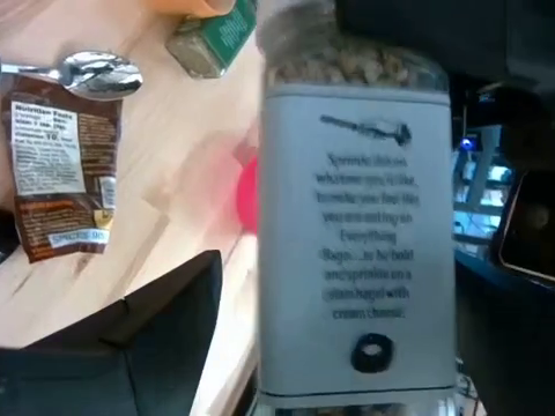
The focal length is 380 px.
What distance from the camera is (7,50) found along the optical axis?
0.804 feet

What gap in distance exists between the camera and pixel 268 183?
77mm

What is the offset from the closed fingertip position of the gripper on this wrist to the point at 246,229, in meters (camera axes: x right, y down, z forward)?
(-0.052, 0.007, 0.333)

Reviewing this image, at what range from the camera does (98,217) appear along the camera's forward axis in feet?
0.888

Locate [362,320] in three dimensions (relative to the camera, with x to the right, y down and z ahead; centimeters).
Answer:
(1.7, 2.3, 7.5)

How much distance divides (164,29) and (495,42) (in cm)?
31.2

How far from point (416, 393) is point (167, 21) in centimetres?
34.2

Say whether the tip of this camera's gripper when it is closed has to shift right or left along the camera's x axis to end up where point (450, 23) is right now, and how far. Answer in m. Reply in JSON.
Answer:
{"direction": "right", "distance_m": 0.017}

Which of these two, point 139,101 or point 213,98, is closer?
point 139,101

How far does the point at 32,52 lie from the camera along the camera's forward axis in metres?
0.256

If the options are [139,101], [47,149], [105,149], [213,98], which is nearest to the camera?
[47,149]

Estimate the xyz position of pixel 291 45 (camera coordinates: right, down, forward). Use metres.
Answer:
(0.003, -0.035, 0.080)

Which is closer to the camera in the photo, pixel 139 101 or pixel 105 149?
pixel 105 149

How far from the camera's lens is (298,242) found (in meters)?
0.075

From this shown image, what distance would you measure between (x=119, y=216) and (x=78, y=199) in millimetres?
54

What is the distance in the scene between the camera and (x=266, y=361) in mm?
74

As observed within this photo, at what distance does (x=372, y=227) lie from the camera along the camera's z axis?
76 mm

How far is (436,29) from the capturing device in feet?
0.239

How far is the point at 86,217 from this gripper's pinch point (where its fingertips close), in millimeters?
216

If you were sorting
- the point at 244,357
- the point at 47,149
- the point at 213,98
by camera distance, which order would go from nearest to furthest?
the point at 47,149
the point at 213,98
the point at 244,357

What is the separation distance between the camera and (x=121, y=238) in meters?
0.324

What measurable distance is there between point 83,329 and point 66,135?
9.77 inches

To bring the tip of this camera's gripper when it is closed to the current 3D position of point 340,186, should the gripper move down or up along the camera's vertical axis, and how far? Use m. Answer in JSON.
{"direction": "up", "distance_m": 0.022}

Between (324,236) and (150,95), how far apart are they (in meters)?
0.294

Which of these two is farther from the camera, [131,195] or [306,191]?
[131,195]

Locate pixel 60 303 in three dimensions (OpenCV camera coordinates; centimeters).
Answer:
(-16.2, 7.2, 29.3)
